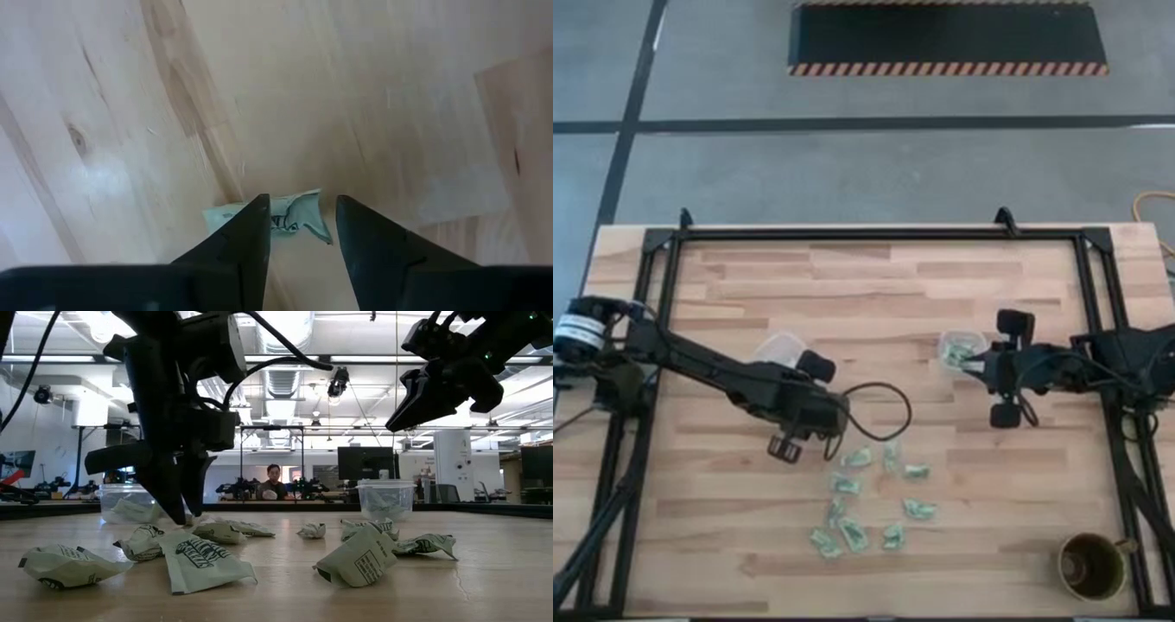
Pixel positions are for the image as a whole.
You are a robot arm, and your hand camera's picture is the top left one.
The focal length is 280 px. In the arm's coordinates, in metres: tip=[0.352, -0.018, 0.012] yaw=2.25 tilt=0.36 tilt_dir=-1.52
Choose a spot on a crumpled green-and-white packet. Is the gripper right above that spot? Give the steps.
Crumpled green-and-white packet: at (285, 218)
Where the gripper would land: (307, 203)
Offset right in the picture ~ -0.010 m
Offset up in the picture ~ -0.007 m
Picture right, in the arm's axes = (cos(yaw), sin(yaw)) = (cos(2.25), sin(2.25)) = (-0.628, 0.778)
Picture up, in the arm's axes = (-sin(yaw), cos(yaw)) = (-0.778, -0.628)
Move = offset right * picture right + offset up * picture up = -0.010 * (-0.628, 0.778) + (-0.007) * (-0.778, -0.628) = (0.012, -0.003) m
Goal = tip + move = (0.352, -0.018) + (0.012, -0.003) = (0.364, -0.021) m
Distance to move = sqrt(0.012**2 + (-0.003)**2) = 0.012 m
Lined up (within 0.02 m)? 0.012 < 0.02, so yes
